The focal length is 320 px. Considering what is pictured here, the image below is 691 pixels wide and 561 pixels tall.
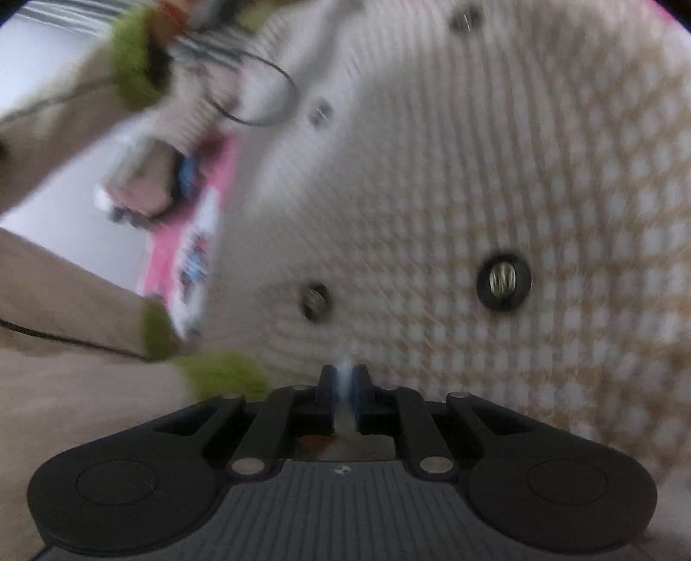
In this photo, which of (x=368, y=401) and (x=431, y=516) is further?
(x=368, y=401)

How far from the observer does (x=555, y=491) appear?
0.141 ft

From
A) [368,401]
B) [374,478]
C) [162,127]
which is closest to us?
[374,478]

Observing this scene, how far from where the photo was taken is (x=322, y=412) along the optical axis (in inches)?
3.52

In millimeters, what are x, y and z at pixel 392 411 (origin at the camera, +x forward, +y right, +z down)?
(91, 13, 34)

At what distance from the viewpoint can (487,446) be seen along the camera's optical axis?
2.39 inches

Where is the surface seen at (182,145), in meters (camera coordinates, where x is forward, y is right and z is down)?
(0.444, -0.276, -0.252)

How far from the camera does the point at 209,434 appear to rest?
6.5 cm

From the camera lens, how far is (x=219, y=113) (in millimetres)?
457

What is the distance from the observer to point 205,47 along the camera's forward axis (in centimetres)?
117.2

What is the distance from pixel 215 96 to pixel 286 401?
56.0 centimetres

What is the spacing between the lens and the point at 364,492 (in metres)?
0.050

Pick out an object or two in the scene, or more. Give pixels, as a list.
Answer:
- black cable (294,84)

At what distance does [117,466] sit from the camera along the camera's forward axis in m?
0.047

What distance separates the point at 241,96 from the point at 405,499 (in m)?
0.605

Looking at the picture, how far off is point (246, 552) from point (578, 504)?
0.056 m

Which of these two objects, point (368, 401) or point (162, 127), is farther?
point (162, 127)
